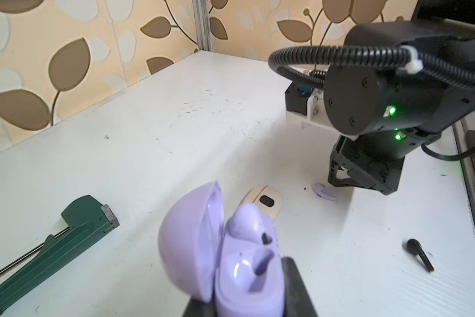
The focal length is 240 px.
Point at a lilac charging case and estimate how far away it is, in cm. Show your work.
Pixel: (223, 267)
Edge pixels: (192, 296), (276, 235)
Apparent span = √((276 - 192)² + (296 - 235)²) = 104 px
Real span ≈ 3.4 cm
Depth = focal length · real span / apparent span = 240 · 3.4 / 104 = 7.8 cm
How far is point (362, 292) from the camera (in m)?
0.238
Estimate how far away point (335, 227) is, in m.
0.293
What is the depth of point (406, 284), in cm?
24.3
